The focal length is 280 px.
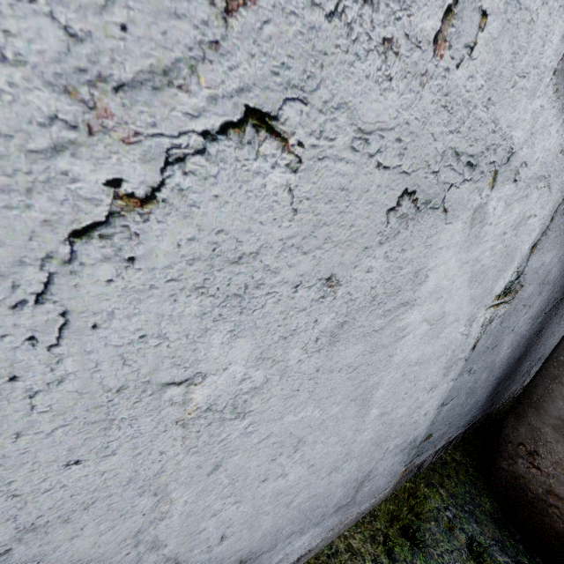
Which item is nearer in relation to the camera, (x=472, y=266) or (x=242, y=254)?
(x=242, y=254)

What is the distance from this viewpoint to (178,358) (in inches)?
49.2

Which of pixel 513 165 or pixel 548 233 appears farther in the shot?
pixel 548 233

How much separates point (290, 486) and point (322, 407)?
0.95 meters

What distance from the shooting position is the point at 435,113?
55.0 inches

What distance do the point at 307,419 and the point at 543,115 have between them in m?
2.71

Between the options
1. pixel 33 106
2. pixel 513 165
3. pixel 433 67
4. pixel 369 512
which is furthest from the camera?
pixel 369 512

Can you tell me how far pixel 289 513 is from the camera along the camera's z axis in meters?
2.81

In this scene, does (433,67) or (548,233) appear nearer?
(433,67)

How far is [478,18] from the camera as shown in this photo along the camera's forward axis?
4.17 ft

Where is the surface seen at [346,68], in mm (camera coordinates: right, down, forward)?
(242, -799, 1055)

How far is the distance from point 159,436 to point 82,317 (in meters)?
0.79

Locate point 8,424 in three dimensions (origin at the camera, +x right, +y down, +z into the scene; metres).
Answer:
(-0.97, 0.50, 0.99)

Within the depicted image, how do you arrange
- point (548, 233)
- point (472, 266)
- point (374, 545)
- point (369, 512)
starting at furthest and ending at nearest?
point (369, 512), point (374, 545), point (548, 233), point (472, 266)

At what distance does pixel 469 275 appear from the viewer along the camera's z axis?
249cm

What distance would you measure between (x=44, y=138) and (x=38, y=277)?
1.29 feet

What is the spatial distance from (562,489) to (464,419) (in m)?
1.47

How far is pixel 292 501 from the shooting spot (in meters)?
2.71

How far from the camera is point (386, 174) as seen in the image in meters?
1.41

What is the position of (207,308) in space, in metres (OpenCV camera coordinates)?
(-0.32, 0.12, 1.21)

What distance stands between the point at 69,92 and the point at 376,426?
3.43 metres

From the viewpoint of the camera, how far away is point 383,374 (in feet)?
8.18

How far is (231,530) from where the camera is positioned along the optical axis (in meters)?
2.31
